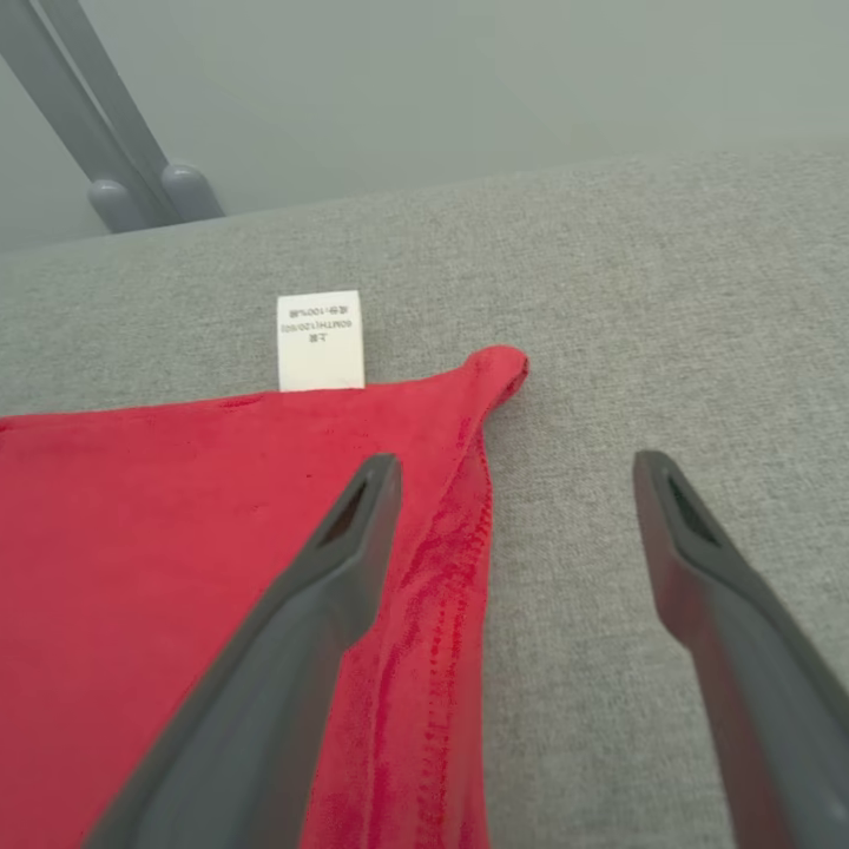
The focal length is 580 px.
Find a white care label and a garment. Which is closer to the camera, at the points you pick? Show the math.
White care label: pixel (320, 326), depth ≈ 18.4 cm
Garment: pixel (10, 570), depth ≈ 15.7 cm
Compare the depths: 15.7 < 18.4
Answer: garment
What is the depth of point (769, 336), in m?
0.20
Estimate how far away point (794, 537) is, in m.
0.16
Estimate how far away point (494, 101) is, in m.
0.52
